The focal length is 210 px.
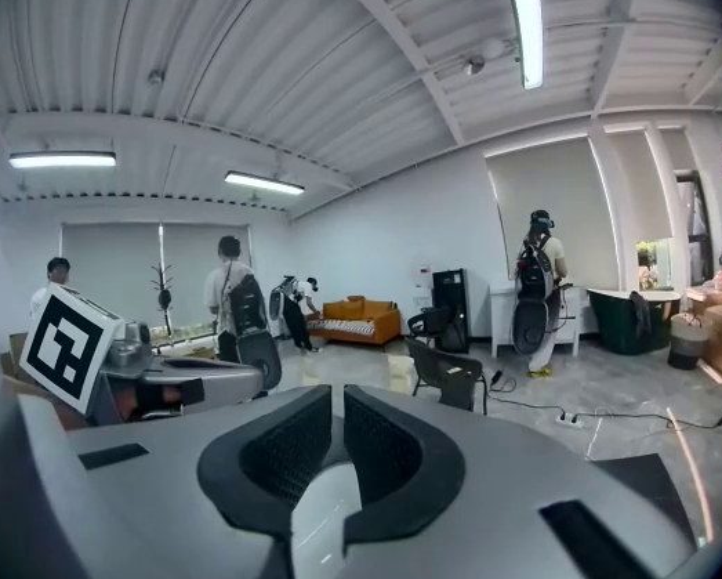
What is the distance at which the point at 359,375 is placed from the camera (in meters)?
2.26

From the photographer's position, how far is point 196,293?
2.98m

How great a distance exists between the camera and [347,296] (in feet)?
12.38

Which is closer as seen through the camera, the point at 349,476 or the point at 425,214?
the point at 349,476

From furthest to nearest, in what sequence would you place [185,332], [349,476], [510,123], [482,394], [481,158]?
[185,332] > [481,158] > [510,123] > [482,394] > [349,476]

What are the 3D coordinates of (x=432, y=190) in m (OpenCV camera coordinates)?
(1.042, -1.401, 2.744)

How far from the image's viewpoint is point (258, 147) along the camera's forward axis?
6.350 feet

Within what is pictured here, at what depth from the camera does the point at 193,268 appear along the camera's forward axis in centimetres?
294.2

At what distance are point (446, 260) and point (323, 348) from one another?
2.24 meters

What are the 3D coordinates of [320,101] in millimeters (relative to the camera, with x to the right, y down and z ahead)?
(-342, -1784, 1538)

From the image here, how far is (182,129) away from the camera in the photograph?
1.26 m

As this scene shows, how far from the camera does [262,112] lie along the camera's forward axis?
1495 millimetres

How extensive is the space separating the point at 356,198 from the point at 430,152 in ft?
4.64

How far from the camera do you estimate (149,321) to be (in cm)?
239.3

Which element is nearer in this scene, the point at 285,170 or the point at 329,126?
the point at 329,126

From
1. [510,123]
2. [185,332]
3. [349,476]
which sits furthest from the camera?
[185,332]

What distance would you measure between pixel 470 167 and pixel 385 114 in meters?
1.35

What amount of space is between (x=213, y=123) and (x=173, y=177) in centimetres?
130.2

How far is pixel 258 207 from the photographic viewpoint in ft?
12.25

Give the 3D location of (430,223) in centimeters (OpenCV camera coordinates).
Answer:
(99.1, -93.2, 283.9)

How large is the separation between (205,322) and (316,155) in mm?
3289

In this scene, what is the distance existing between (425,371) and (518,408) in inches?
32.89

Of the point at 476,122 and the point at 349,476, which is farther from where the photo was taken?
the point at 476,122
